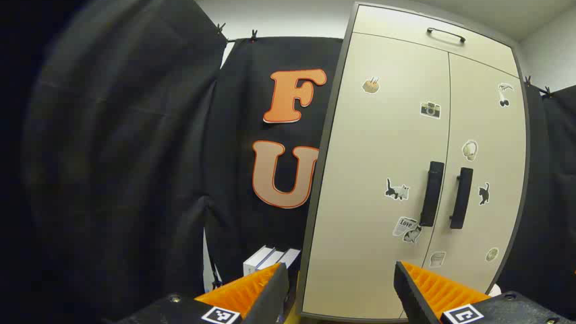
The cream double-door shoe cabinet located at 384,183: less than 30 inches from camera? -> yes
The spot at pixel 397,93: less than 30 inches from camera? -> yes
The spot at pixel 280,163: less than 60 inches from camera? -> yes
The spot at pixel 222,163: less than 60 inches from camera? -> yes
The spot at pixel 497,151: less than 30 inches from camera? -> yes
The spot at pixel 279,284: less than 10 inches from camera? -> yes
